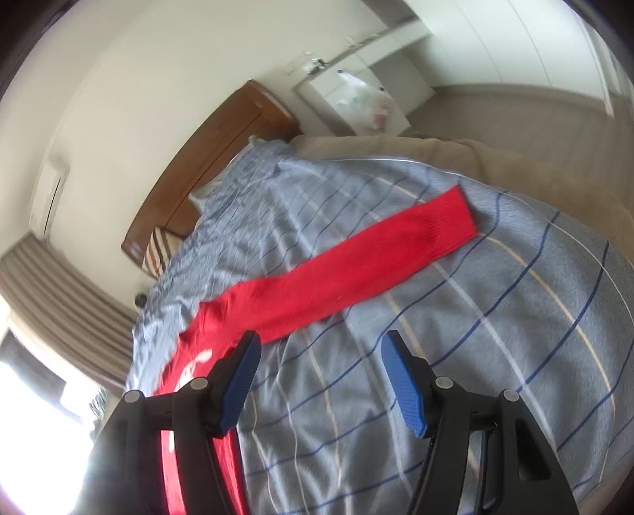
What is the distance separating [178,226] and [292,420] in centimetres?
195.8

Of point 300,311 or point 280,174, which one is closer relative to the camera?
point 300,311

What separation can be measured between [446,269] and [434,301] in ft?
0.098

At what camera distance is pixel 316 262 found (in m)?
0.317

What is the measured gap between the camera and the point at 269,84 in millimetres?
1456

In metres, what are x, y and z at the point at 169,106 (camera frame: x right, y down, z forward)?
(-1.184, -1.305, 1.306)

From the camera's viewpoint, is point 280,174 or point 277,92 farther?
point 277,92

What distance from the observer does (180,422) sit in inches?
2.10

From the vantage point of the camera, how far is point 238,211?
1.047m

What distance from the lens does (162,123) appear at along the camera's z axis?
1360 mm

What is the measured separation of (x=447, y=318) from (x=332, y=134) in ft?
6.631

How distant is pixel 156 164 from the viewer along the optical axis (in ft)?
4.966

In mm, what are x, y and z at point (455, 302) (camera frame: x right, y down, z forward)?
(97, 22, 156)

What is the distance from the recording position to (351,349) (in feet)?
0.693

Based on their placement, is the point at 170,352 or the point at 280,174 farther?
the point at 280,174

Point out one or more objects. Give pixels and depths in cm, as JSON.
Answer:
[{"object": "cuff", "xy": [452, 222], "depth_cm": 19.3}]

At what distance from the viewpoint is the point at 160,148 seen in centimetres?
145.6

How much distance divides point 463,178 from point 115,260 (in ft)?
8.792
